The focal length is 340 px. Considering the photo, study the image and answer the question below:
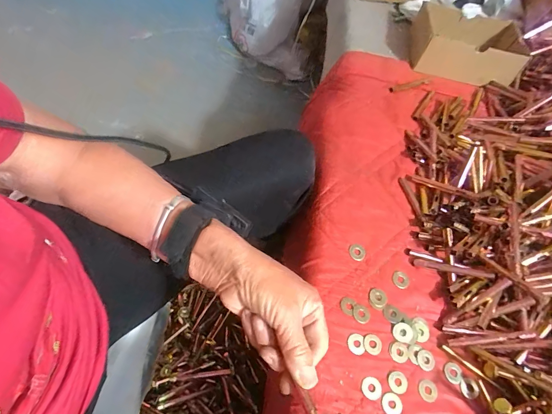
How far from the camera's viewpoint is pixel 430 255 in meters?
0.46

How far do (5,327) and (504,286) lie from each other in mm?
491

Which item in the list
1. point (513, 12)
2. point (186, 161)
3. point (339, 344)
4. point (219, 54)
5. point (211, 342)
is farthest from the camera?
point (219, 54)

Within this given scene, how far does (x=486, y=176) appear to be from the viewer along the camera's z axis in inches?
19.53

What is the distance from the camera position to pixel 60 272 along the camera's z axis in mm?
321

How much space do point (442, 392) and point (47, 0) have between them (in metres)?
1.73

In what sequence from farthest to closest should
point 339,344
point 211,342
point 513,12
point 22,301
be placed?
point 513,12, point 211,342, point 339,344, point 22,301

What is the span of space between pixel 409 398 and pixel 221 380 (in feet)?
1.05

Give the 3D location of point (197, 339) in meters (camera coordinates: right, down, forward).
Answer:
(-0.135, 0.229, 0.585)

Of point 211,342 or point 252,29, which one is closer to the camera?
point 211,342

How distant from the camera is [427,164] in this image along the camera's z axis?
1.712 ft

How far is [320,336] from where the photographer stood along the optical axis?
29.3 centimetres

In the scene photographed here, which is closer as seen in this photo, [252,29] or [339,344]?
[339,344]

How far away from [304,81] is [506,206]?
2.871 ft

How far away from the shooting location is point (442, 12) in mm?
677

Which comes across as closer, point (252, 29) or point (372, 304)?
point (372, 304)

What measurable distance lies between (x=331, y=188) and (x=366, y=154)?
0.290ft

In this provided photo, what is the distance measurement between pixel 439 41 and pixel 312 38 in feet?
1.85

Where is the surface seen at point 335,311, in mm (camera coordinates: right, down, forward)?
(69, 122, 400)

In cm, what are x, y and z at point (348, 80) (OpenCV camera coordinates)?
(12.7, -22.4, 60.5)

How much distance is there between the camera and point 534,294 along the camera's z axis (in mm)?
396

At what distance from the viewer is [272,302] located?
274mm

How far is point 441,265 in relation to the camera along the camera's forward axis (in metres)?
0.44
